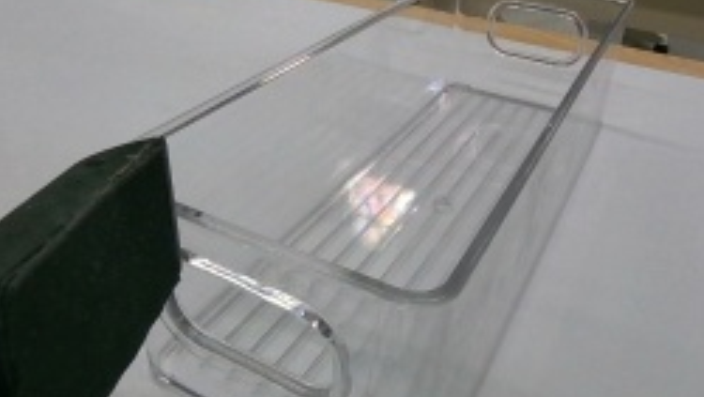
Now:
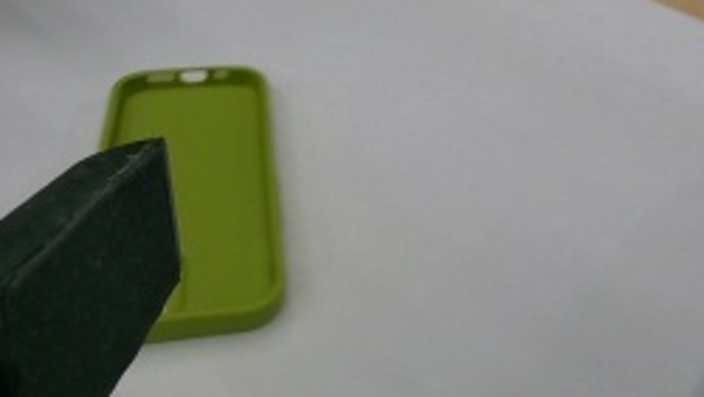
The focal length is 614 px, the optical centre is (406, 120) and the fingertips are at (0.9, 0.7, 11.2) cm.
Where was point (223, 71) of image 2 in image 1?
out of view
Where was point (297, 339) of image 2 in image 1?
out of view
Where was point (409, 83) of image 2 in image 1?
[62, 83]
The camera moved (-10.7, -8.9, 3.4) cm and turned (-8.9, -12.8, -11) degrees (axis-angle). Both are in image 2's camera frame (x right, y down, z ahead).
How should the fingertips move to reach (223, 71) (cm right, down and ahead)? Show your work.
Same point in image 1: out of view, so can't triangulate
Estimated depth ≈ 32.8 cm
Right of the camera = (x - centre x) * depth / focal length = (223 - 406) * 32.8 / 614 = -9.8 cm
Down from the camera = (y - centre y) * depth / focal length = (71 - 120) * 32.8 / 614 = -2.6 cm
From the fingertips = (right, down, depth) - fingertips = (-9.8, -2.6, 32.8) - (0.9, 0.7, 11.2) = (-10.7, -3.3, 21.6) cm
Between the fingers? no
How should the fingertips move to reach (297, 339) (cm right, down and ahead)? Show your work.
Same point in image 1: out of view, so can't triangulate
Estimated depth ≈ 21.7 cm
Right of the camera = (x - centre x) * depth / focal length = (297 - 406) * 21.7 / 614 = -3.9 cm
Down from the camera = (y - centre y) * depth / focal length = (339 - 120) * 21.7 / 614 = 7.7 cm
From the fingertips = (right, down, depth) - fingertips = (-3.9, 7.7, 21.7) - (0.9, 0.7, 11.2) = (-4.8, 7.0, 10.5) cm
Between the fingers? no
